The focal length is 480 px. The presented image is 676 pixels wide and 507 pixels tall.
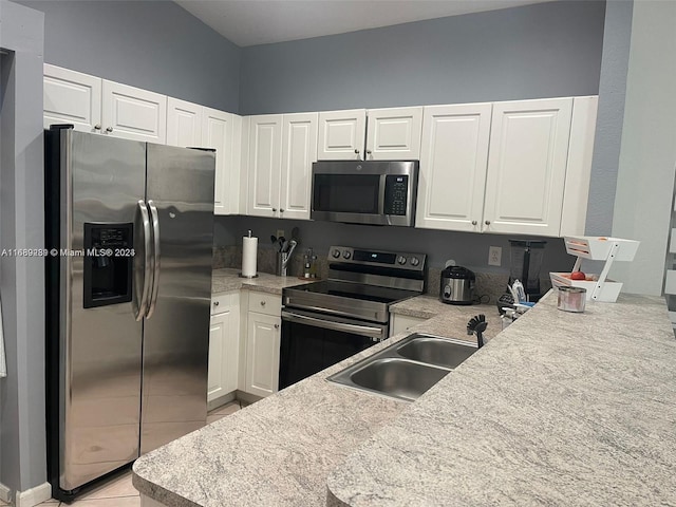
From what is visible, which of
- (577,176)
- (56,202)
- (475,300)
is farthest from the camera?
(475,300)

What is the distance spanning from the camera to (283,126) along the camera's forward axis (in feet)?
11.6

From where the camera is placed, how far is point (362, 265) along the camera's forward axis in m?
3.63

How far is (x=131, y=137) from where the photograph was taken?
115 inches

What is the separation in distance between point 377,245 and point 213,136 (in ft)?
4.71

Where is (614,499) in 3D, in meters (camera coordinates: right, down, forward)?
(0.30, 0.27, 0.53)

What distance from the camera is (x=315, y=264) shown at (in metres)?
3.87

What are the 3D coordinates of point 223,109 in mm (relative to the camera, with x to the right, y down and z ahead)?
(-956, -1203, 4035)

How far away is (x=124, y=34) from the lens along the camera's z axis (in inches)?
126

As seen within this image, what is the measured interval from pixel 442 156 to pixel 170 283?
1.76 meters

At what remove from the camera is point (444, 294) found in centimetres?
310

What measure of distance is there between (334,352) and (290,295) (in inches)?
19.3

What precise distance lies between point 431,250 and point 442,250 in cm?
8

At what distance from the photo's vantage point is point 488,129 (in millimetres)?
2820

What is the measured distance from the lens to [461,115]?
2898 millimetres

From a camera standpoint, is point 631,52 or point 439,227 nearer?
point 631,52

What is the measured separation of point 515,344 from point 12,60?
226cm

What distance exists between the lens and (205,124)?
135 inches

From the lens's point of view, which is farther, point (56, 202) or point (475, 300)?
point (475, 300)

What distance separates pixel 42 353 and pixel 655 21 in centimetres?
333

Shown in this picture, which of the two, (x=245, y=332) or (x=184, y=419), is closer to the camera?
(x=184, y=419)

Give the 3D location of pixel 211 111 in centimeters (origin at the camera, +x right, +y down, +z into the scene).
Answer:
(-90, -102, 346)

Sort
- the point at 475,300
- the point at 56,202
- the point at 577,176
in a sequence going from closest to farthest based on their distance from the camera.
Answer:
the point at 56,202 → the point at 577,176 → the point at 475,300
